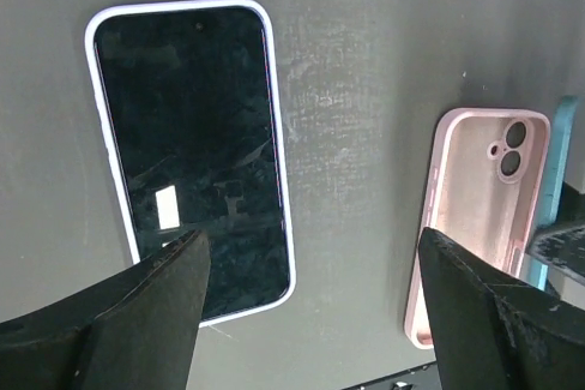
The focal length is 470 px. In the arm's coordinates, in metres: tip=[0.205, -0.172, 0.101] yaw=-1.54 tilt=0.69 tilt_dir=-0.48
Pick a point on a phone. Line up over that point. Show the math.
Phone: at (185, 70)
Spot straight below the gripper: (252, 180)
Offset right in the image ≈ -0.027 m
Offset up in the image ≈ 0.052 m
Image right, in the arm's axes = (cos(yaw), sin(yaw)) = (cos(-1.54), sin(-1.54)) = (0.031, -1.000)
Image up, in the arm's axes = (-sin(yaw), cos(yaw)) = (1.000, 0.031)
Move = offset right * image right + offset up * image up = -0.027 * (0.031, -1.000) + 0.052 * (1.000, 0.031) = (0.051, 0.029) m
Goal = tip + move = (0.205, -0.172) + (0.051, 0.029) = (0.256, -0.143) m
Length of the move = sqrt(0.051^2 + 0.029^2) = 0.059 m
Lined up already (within 0.02 m)? 0.059 >= 0.02, so no
